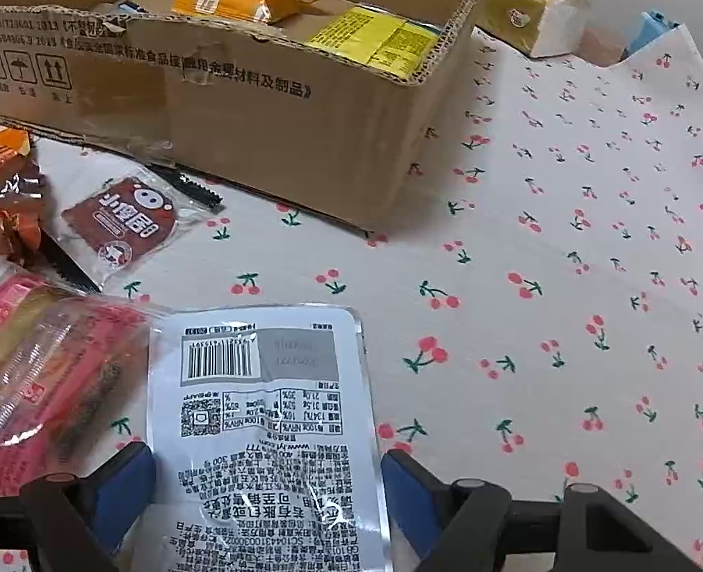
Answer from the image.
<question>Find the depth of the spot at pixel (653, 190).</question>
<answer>It's 31 centimetres away.</answer>
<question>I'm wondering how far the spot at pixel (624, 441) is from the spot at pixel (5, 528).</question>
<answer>Best guess: 21 centimetres.</answer>
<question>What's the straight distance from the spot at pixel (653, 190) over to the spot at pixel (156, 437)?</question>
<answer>~34 centimetres</answer>
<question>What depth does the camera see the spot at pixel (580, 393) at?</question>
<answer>20 centimetres from the camera.</answer>
